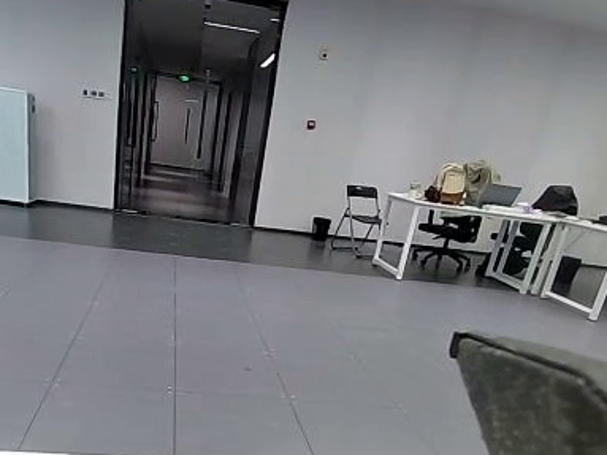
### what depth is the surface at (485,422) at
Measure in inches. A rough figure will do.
Approx. 3in.

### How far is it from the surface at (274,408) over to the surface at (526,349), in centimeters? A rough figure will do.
Approx. 192cm.

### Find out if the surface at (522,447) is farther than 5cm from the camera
Yep.

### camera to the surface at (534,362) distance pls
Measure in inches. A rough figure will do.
Approx. 3in.

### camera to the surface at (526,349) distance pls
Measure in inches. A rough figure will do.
Approx. 3in.

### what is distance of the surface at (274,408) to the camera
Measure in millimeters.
Approx. 1859mm.

